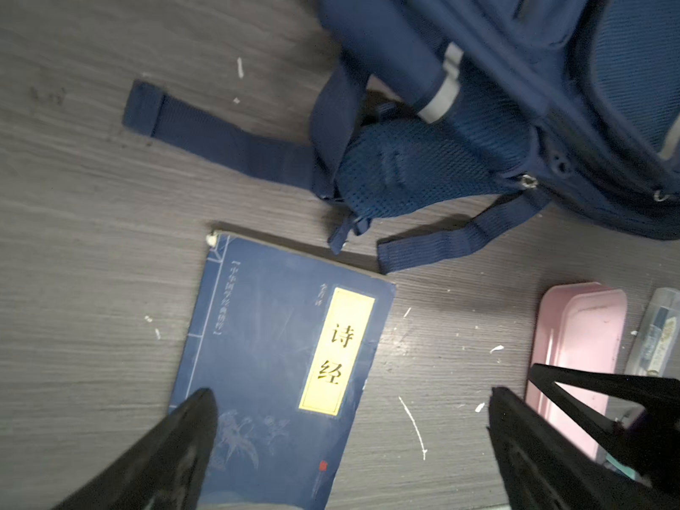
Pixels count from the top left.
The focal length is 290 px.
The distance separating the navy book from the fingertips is 11.5 cm.
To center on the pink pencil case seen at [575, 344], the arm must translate right.
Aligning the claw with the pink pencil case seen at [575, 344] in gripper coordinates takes 21.3 cm to the right and 10.6 cm down.
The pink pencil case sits 26.4 cm from the camera.
